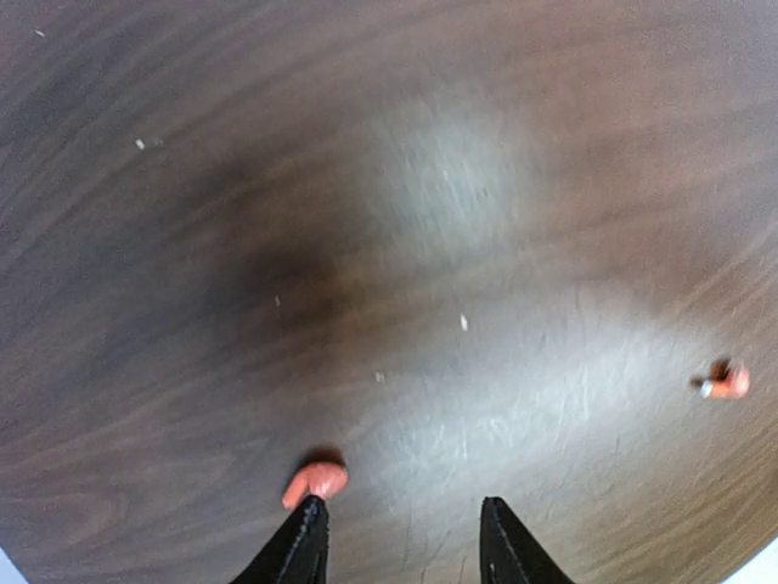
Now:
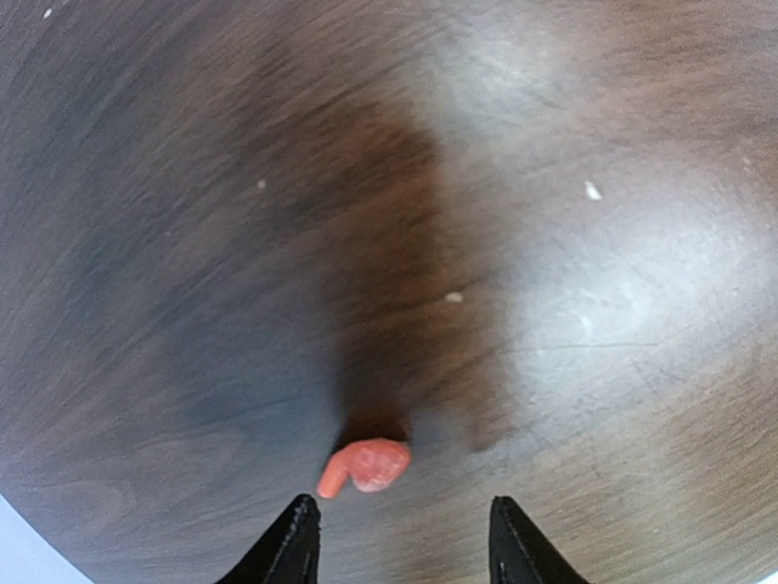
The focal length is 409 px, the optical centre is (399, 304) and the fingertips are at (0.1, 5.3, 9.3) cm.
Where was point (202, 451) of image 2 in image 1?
[199, 469]
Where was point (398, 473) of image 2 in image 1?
[340, 488]
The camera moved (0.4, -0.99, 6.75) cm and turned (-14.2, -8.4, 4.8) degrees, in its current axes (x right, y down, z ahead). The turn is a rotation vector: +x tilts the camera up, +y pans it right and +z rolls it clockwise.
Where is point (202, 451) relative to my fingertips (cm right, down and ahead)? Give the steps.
Match in image 1: (199, 469)
Lens distortion: too large to triangulate
Estimated depth: about 11.8 cm
Right of the camera: about -6.5 cm
Down from the camera: about 4.8 cm
From the fingertips = (right, down, depth) - fingertips = (-6.5, 4.8, 11.8) - (0.1, 5.3, 9.3) = (-6.6, -0.5, 2.5) cm
Is that point where the fingertips would close? no
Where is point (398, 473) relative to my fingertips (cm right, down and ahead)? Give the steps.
Match in image 1: (340, 488)
Lens distortion: too large to triangulate
Estimated depth: about 10.3 cm
Right of the camera: about 0.0 cm
Down from the camera: about 4.5 cm
From the fingertips = (right, down, depth) - fingertips = (0.0, 4.5, 10.3) - (0.1, 5.3, 9.3) = (-0.1, -0.8, 1.0) cm
Is that point where the fingertips would close? maybe
